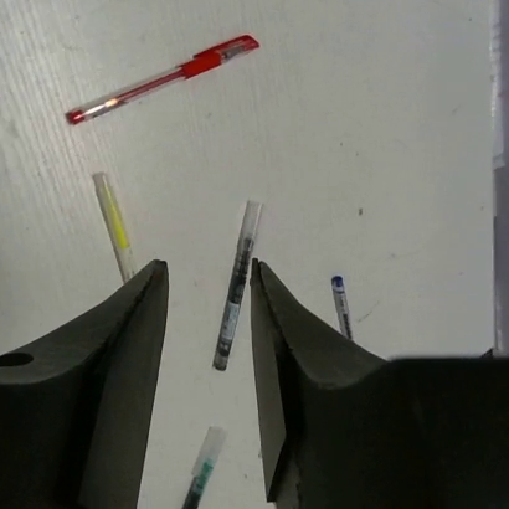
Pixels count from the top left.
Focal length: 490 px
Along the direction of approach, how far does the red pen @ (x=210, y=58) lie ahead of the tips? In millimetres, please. about 221 millimetres
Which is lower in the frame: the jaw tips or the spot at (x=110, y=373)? the spot at (x=110, y=373)
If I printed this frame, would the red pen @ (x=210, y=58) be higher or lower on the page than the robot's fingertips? higher
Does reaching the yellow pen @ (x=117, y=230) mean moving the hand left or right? left
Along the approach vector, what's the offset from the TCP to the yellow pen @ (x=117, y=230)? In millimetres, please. about 121 millimetres
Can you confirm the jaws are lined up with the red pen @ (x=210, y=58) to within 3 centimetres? no
